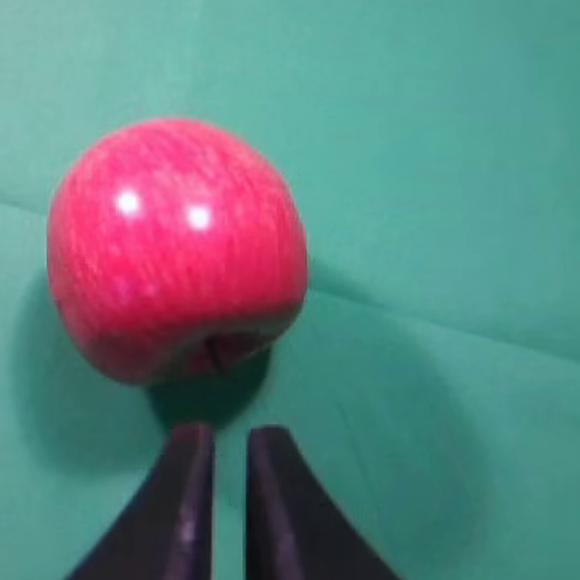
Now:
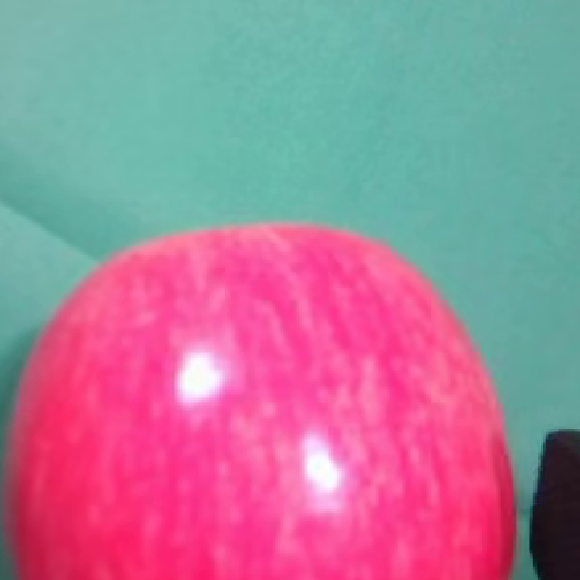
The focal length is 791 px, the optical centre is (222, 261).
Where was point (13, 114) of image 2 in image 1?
[0, 160]
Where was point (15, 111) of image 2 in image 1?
[1, 158]
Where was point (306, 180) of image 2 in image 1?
hidden
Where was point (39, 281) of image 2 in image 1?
[33, 243]
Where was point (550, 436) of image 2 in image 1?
on the gripper
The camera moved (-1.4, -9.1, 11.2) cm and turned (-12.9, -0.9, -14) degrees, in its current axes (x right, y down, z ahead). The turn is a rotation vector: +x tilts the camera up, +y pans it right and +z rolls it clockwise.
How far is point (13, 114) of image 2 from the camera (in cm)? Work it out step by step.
Same point in image 1: (0, 160)
Lens distortion: small
With the camera's turn undone = (0, 160) rotated by (12.9, 0.9, 14) degrees = (55, -81)
Shift in y = -81 - 114 = -195 px
Pixels from centre = -81 - 261 = -342 px
Depth = (focal length * move down - pixels from centre * move ahead) / shift = (791 * (-9.1) - (-342) * 11.2) / (-195) = (-7198.1 - (-3830.4)) / (-195) = -3367.7 / (-195) = 17.3 cm
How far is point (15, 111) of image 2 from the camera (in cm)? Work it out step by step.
Same point in image 1: (1, 158)
Lens distortion: small
With the camera's turn undone = (1, 158) rotated by (12.9, 0.9, 14) degrees = (56, -83)
Shift in y = -83 - 111 = -194 px
Pixels from centre = -83 - 261 = -344 px
Depth = (focal length * move down - pixels from centre * move ahead) / shift = (791 * (-9.1) - (-344) * 11.2) / (-194) = (-7198.1 - (-3852.8)) / (-194) = -3345.3 / (-194) = 17.2 cm
